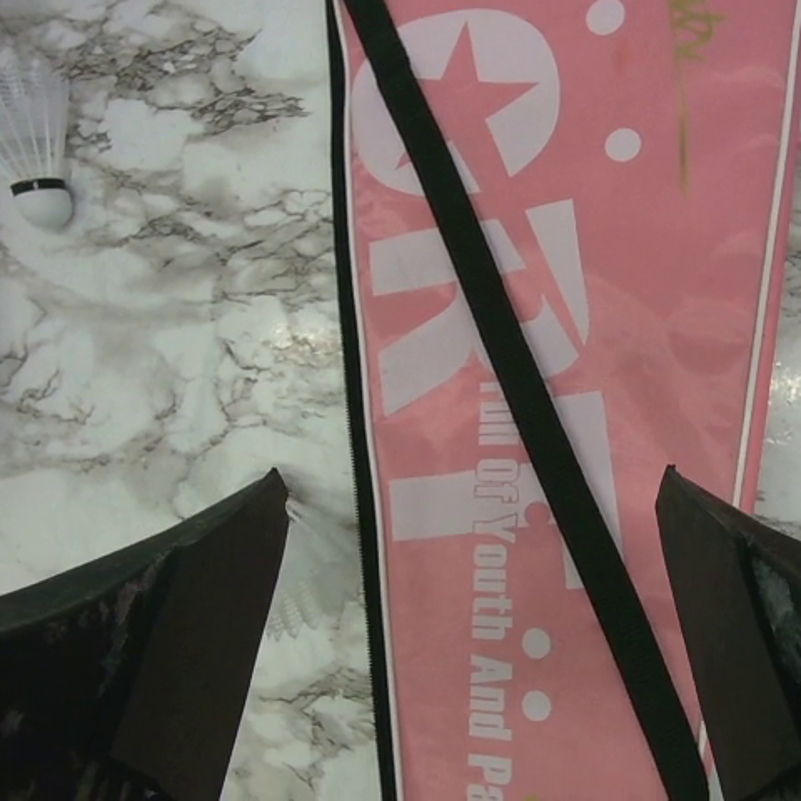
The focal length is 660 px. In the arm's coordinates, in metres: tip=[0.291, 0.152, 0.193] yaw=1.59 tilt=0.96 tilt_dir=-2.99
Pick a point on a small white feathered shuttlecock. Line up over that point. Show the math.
Small white feathered shuttlecock: at (12, 100)
Where the gripper would land: (540, 473)
Offset right in the picture ≈ -0.311 m
Offset up in the picture ≈ 0.218 m
Picture right, in the arm's axes = (cos(yaw), sin(yaw)) = (cos(1.59), sin(1.59)) = (-0.019, 1.000)
Picture up, in the arm's axes = (-sin(yaw), cos(yaw)) = (-1.000, -0.019)
Move = offset right · picture right + offset up · picture up = -0.311 · (-0.019, 1.000) + 0.218 · (-1.000, -0.019) = (-0.212, -0.315) m
Target = tip + move = (0.291, 0.152) + (-0.212, -0.315) = (0.079, -0.163) m
Length of the move = √((-0.212)² + (-0.315)²) = 0.380 m
Lined up to begin with (within 0.02 m)? 0.380 ≥ 0.02, so no
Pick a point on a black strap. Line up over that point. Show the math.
Black strap: at (613, 593)
Where the gripper would land: (540, 473)
Offset right in the picture ≈ 0.030 m
Offset up in the picture ≈ -0.049 m
Picture right, in the arm's axes = (cos(yaw), sin(yaw)) = (cos(1.59), sin(1.59)) = (-0.019, 1.000)
Picture up, in the arm's axes = (-sin(yaw), cos(yaw)) = (-1.000, -0.019)
Move = offset right · picture right + offset up · picture up = 0.030 · (-0.019, 1.000) + (-0.049) · (-1.000, -0.019) = (0.048, 0.031) m
Target = tip + move = (0.291, 0.152) + (0.048, 0.031) = (0.339, 0.183) m
Length of the move = √(0.048² + 0.031²) = 0.057 m
Lined up to begin with (within 0.02 m)? 0.057 ≥ 0.02, so no
